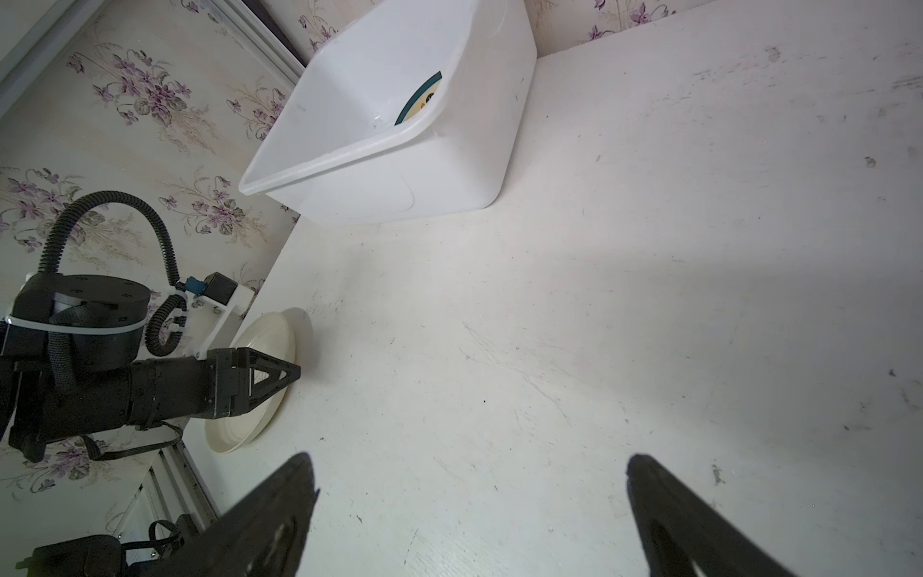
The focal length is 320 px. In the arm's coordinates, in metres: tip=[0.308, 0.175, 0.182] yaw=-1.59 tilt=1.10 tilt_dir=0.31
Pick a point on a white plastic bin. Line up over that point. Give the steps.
White plastic bin: at (347, 167)
Going straight down, the gripper lands at: (600, 486)
Error right in the picture ≈ -0.191 m
Error up in the picture ≈ 0.291 m
Picture right, in the arm's axes = (cos(yaw), sin(yaw)) = (cos(-1.59), sin(-1.59)) = (-0.019, -1.000)
Picture up, in the arm's axes = (-sin(yaw), cos(yaw)) = (1.000, -0.019)
Move = error right * picture right + error up * picture up = -0.191 * (-0.019, -1.000) + 0.291 * (1.000, -0.019) = (0.295, 0.185) m
Goal = tip + move = (0.308, 0.175) + (0.295, 0.185) = (0.603, 0.360) m
Distance to move = sqrt(0.295^2 + 0.185^2) = 0.348 m
Lined up already (within 0.02 m)? 0.348 >= 0.02, so no
